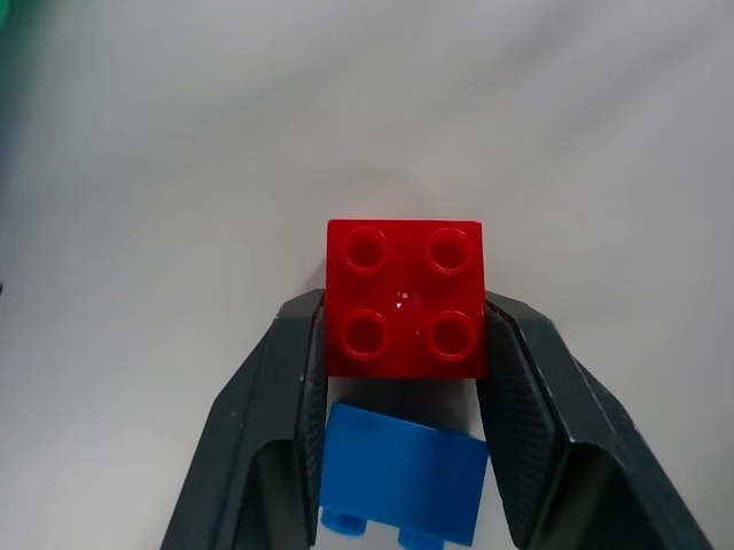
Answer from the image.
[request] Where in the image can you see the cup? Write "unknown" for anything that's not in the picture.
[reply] unknown
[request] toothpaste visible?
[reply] no
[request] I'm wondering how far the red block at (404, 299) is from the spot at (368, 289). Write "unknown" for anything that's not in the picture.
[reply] 7 millimeters
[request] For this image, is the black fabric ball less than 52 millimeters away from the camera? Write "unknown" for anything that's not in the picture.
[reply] unknown
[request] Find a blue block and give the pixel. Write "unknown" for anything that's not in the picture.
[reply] (401, 473)
